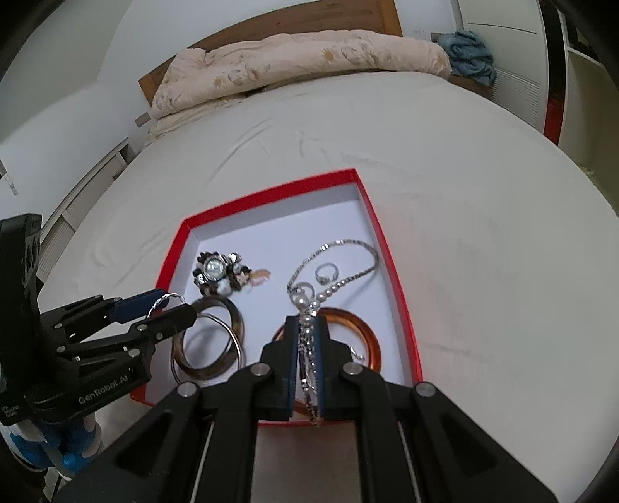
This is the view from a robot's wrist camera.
Point 174,116 — depth? In cm, please. Roughly is fine. Just the number.
105
How far is point 352,63 from where the picture was taken? In cm, please. Roughly is fine. Just the number.
77
Point 361,333 — depth? In cm, please. Roughly is fine. Just the number.
14
Note to self: check how much farther point 439,315 is from the camera than point 465,354. In cm, please. Roughly is fine. Just the number.
2
What's the camera's distance to point 381,158? In cm, please. Roughly is fine. Just the number.
29
From the camera, how far is point 169,327? In cm, please. Roughly is fine. Just the number.
14
Distance of point 465,354 relative to point 174,116? In cm, please. Roughly is fine. Just the number.
157
